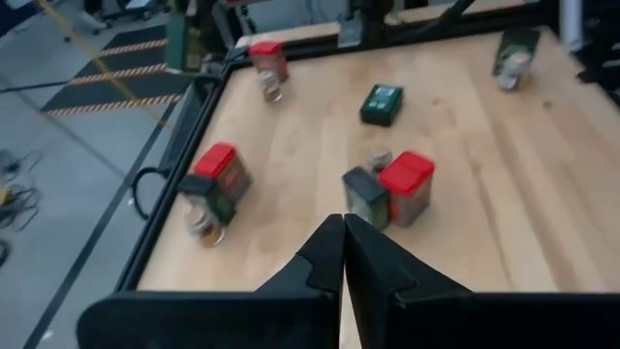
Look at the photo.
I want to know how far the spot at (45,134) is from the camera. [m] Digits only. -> 2.52
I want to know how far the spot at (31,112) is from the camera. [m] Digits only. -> 2.81
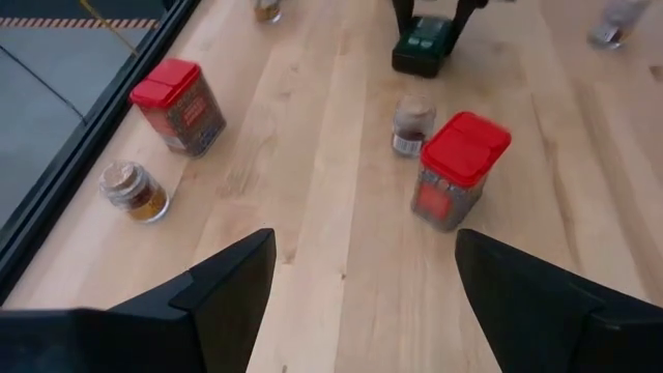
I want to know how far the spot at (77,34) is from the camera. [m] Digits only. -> 2.16
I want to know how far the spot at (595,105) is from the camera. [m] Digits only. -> 0.37
